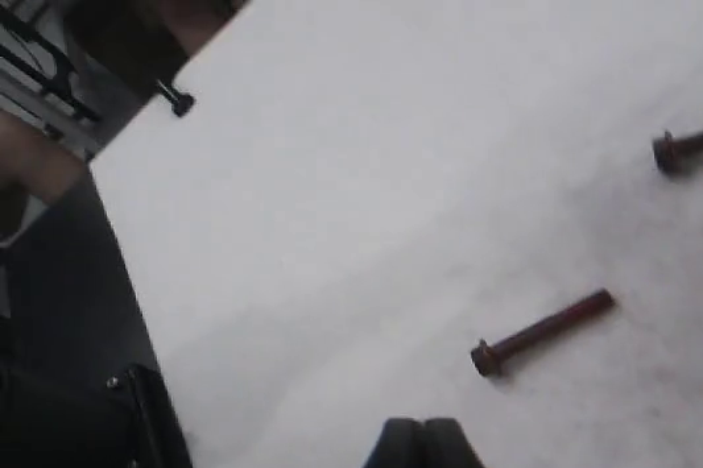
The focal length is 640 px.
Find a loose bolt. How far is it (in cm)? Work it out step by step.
Pixel: (542, 331)
Opposite edges: (474, 365), (615, 303)
Size in pixels = sqrt((615 - 474)^2 + (365 - 303)^2) = 154 px
Real size: about 7.5 cm
Distance = focal length * real size / size in pixels = 640 * 7.5 / 154 = 31.2 cm
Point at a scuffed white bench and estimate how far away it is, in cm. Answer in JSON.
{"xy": [395, 160], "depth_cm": 43.1}
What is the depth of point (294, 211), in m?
0.459
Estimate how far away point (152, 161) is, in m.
0.580
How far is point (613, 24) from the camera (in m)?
0.389
